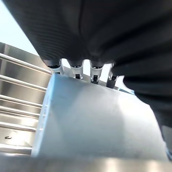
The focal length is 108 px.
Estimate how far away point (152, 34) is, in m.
0.052
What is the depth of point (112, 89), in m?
0.114
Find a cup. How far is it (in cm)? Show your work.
Pixel: (97, 122)
Edge pixels: (99, 155), (101, 86)
Apparent size = √((101 − 99)² + (155 − 86)²) = 69 px
True size ≈ 5.9 cm
Depth = focal length × true size / apparent size = 108 × 5.9 / 69 = 9.2 cm
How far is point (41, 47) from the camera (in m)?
0.080
